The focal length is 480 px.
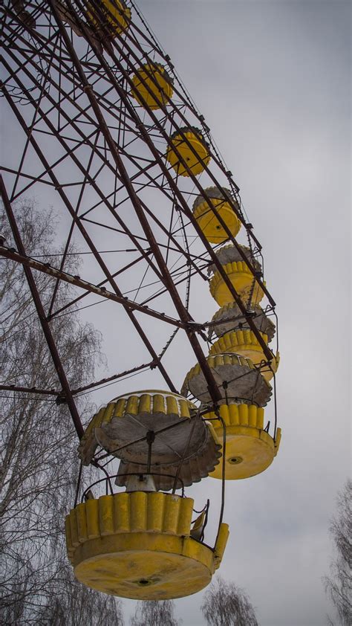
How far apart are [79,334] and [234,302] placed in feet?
16.8

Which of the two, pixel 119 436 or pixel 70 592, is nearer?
pixel 119 436

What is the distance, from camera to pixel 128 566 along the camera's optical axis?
5.48m

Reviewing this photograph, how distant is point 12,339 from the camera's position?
41.7 ft

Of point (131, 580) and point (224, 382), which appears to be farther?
point (224, 382)

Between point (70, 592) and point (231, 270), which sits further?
point (231, 270)

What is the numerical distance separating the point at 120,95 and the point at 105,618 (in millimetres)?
16345

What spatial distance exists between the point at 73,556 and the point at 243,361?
5803 millimetres

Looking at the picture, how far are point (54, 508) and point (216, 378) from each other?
15.3ft

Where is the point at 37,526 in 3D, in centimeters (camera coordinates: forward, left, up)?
(1014, 295, -454)

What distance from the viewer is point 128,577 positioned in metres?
5.69

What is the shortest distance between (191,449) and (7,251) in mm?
4127

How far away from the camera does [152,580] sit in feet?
18.8

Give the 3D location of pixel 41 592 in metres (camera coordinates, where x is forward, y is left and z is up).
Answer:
(10.01, 2.81, -5.86)

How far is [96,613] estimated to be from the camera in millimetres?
15617

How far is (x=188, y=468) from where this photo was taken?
311 inches

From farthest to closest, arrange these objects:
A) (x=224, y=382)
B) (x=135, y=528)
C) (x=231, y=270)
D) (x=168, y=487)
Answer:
(x=231, y=270) > (x=224, y=382) > (x=168, y=487) > (x=135, y=528)

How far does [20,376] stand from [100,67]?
8692 millimetres

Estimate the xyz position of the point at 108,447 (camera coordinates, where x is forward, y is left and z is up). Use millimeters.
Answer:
(7660, 1080, -2166)

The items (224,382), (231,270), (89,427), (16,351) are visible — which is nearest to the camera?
(89,427)

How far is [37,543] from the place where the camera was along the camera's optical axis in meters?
10.0

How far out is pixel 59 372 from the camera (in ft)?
27.1

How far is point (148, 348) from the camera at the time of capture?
33.7 feet
